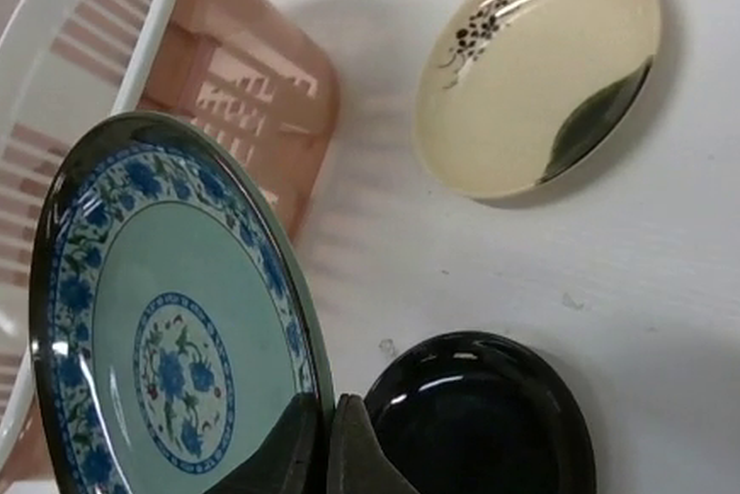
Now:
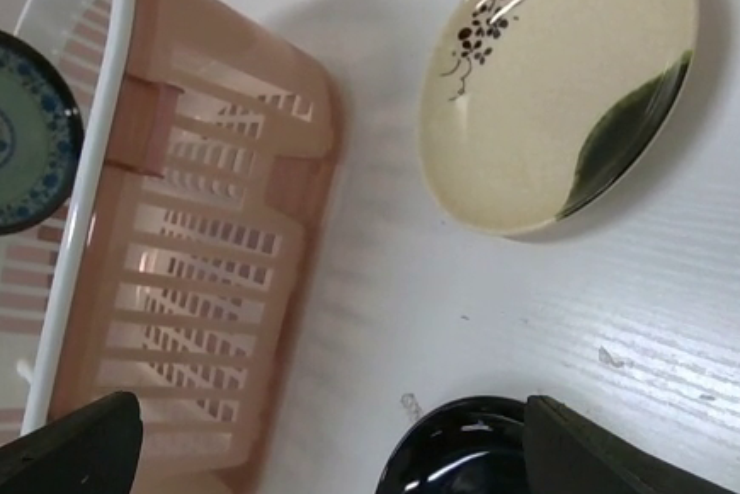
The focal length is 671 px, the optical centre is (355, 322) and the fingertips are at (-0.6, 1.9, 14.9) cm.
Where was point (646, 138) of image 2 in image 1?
[612, 124]
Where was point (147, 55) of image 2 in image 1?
[190, 13]
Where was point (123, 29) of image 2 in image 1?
out of view
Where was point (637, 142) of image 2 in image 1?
[604, 126]
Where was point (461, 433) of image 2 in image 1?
[450, 359]
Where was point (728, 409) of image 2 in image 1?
[669, 340]
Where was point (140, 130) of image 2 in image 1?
[176, 75]
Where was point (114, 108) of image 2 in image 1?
[156, 51]
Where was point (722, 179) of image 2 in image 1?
[671, 159]
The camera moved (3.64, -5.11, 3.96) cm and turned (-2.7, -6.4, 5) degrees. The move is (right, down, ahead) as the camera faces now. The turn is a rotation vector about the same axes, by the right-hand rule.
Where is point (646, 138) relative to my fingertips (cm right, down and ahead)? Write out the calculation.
Same point in image 1: (612, 124)
Lens distortion: small
Without the rotation = (612, 124) rotated by (2.7, 6.4, -5) degrees = (686, 51)
Parallax in y = 51 - 138 = -87 px
Pixels from centre = 51 - 322 = -271 px
Depth = (focal length · move down - pixels from centre · move ahead) / parallax = (671 · (-5.11) - (-271) · 3.96) / (-87) = (-3428.81 - (-1073.16)) / (-87) = -2355.65 / (-87) = 27.1 cm
Right of the camera ≈ 11.9 cm
Down from the camera ≈ -7.5 cm
Offset = (right, down, depth) - fingertips = (11.9, -7.5, 27.1) - (-0.6, 1.9, 14.9) = (12.5, -9.4, 12.2) cm
If I closed now, would that point be between the fingertips? no
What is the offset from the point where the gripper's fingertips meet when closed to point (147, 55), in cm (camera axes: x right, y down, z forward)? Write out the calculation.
Same point in image 1: (190, 13)
Lens distortion: small
Without the rotation = (190, 13) rotated by (2.7, 6.4, -5) degrees = (237, -6)
Parallax in x = 237 - 147 = 90 px
Pixels from centre = 237 - 355 = -118 px
Depth = (focal length · move right - pixels from centre · move ahead) / parallax = (671 · 3.64 - (-118) · 3.96) / 90 = (2442.44 - (-467.28)) / 90 = 2909.72 / 90 = 32.3 cm
Right of the camera ≈ -10.1 cm
Down from the camera ≈ -13.0 cm
Offset = (right, down, depth) - fingertips = (-10.1, -13.0, 32.3) - (-0.6, 1.9, 14.9) = (-9.5, -14.9, 17.4) cm
If I closed now, would that point be between the fingertips? no
